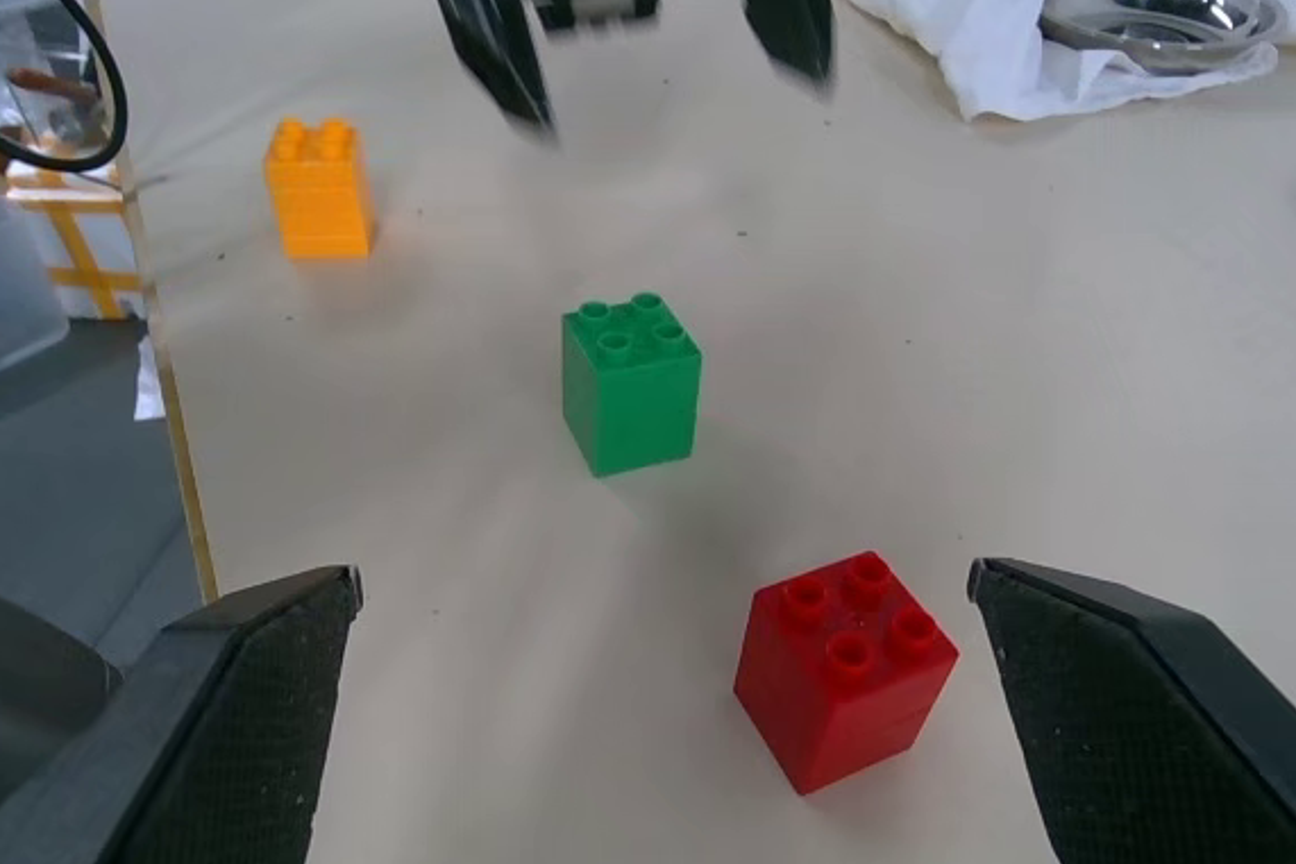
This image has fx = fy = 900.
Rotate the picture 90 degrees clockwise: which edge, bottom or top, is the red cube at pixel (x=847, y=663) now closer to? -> bottom
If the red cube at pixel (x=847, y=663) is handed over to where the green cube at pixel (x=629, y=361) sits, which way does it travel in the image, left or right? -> left
